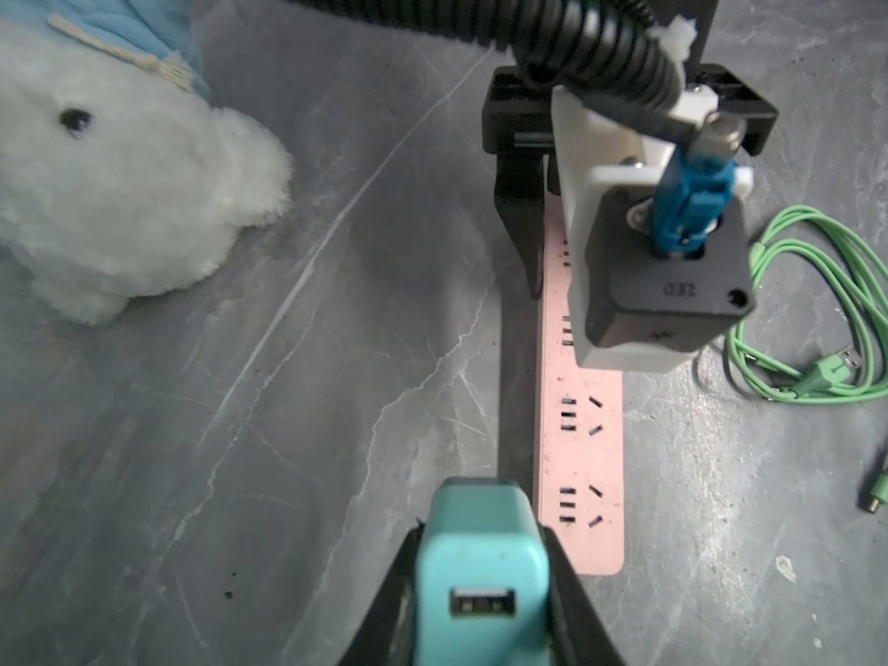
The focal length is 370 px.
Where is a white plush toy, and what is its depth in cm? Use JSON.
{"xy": [123, 178], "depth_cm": 16.8}
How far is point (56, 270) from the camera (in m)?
0.181
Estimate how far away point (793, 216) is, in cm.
24.1
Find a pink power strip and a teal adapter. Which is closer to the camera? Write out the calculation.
Pink power strip: at (578, 400), depth ~ 19.0 cm
Teal adapter: at (482, 553), depth ~ 7.0 cm
Compare the depths: 7.0 < 19.0
Closer to the camera: teal adapter
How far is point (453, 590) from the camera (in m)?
0.070
